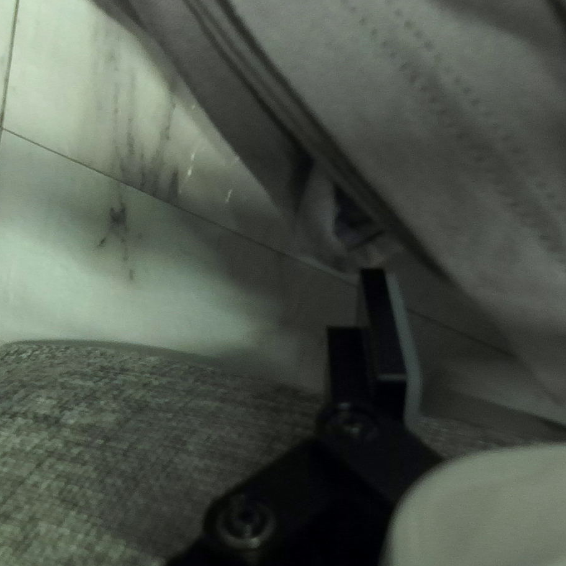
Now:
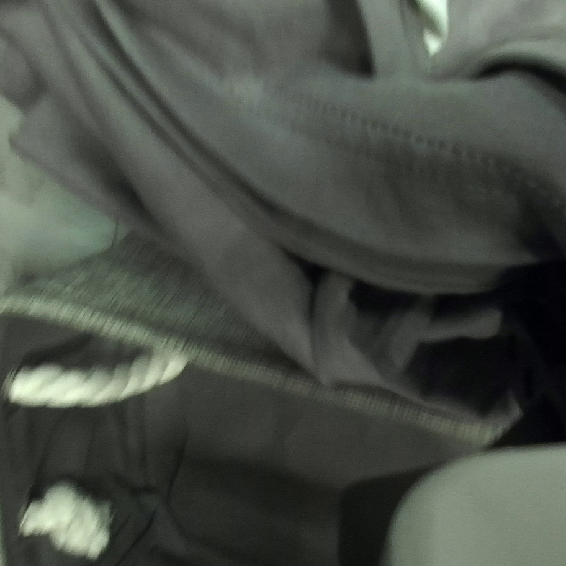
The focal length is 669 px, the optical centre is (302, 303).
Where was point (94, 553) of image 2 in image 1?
out of view
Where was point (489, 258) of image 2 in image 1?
moved
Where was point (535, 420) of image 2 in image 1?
on the gripper
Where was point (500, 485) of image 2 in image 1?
on the gripper
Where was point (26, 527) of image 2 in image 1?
out of view
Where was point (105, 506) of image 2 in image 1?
out of view
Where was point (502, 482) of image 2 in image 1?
on the gripper
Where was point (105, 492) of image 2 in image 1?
out of view
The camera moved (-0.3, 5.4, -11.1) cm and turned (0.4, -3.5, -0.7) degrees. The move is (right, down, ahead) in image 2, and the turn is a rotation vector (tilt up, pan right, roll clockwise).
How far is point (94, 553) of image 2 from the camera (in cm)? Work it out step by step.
Same point in image 1: out of view, so can't triangulate
Depth ≈ 32.5 cm
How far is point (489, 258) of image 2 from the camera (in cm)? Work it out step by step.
Same point in image 1: it moved, so can't triangulate
Depth ≈ 13.4 cm
